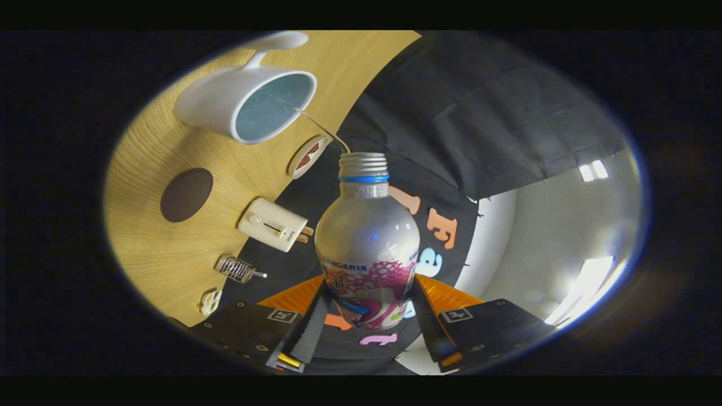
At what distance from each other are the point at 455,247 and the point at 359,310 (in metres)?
1.201

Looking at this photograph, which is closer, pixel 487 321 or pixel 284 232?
pixel 487 321

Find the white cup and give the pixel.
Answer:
(225, 101)

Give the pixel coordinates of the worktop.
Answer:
(152, 254)

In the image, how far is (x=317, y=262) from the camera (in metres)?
0.840

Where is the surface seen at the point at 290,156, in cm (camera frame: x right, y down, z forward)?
(-21.6, -17.7, 47.6)

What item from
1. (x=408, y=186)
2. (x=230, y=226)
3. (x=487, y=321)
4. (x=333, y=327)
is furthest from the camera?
(x=408, y=186)

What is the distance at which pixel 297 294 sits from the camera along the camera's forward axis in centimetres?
10.5

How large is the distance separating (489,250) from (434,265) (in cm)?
81.0

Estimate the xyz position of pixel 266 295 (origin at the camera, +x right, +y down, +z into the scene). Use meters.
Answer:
(-0.487, 0.473, 0.714)

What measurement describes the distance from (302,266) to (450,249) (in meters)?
0.916

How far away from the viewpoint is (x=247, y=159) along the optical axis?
0.258m

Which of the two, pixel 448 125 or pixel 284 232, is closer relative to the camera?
pixel 284 232

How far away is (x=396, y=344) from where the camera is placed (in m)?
0.849

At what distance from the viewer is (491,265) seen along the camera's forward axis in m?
1.412

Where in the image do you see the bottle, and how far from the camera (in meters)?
(367, 242), 0.091 meters

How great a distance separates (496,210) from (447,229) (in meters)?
0.799

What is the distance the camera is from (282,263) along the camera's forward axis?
775 millimetres

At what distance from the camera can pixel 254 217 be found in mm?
416

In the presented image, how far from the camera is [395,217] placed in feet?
0.322
